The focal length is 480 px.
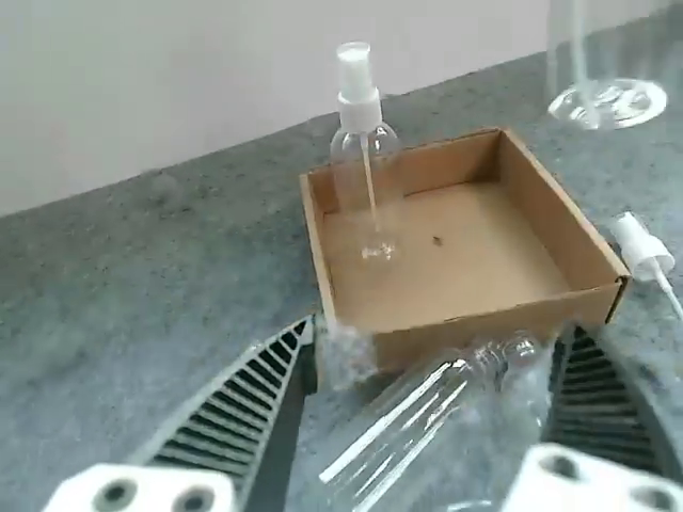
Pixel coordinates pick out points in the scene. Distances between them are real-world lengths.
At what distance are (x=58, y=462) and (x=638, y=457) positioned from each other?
28.1 cm

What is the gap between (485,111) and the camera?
44.3 centimetres

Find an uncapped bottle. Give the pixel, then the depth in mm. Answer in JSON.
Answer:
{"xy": [427, 411], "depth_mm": 249}

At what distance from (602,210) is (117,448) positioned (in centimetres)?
33.6

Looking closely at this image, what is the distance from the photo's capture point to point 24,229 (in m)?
0.417

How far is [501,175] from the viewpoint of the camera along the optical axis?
1.181 feet

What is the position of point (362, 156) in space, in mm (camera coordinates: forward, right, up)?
(272, 12, 56)

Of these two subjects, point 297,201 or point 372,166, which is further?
point 297,201

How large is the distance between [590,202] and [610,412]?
290mm

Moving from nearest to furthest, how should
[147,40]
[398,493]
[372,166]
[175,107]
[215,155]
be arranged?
[398,493]
[372,166]
[147,40]
[175,107]
[215,155]

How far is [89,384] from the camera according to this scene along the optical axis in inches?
11.50

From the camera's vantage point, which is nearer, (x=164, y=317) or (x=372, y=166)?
(x=372, y=166)

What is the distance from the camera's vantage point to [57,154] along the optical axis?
1.373 ft

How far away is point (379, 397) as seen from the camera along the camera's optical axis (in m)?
0.258

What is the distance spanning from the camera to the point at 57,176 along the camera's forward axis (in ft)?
1.411

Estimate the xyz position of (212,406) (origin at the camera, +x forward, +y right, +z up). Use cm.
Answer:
(9.5, -2.5, -3.0)

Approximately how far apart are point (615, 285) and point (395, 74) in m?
0.312

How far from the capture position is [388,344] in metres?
0.245
